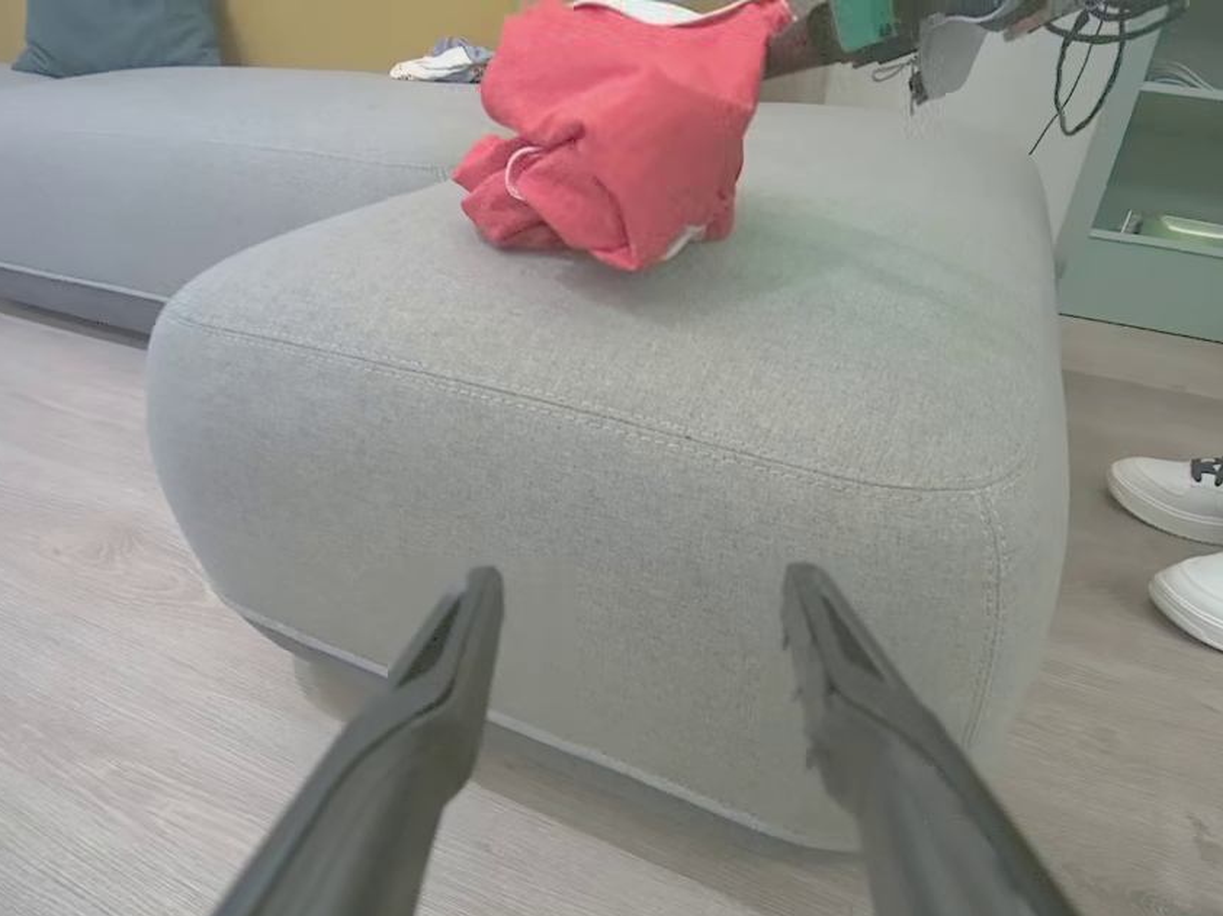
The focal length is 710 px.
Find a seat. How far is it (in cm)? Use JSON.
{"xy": [639, 394], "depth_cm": 33.2}
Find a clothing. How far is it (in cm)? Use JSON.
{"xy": [610, 129], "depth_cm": 31.8}
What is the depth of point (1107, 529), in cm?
85.2
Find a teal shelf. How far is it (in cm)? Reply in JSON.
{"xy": [1217, 291], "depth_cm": 133.6}
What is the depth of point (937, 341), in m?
0.36
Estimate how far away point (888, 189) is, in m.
0.57
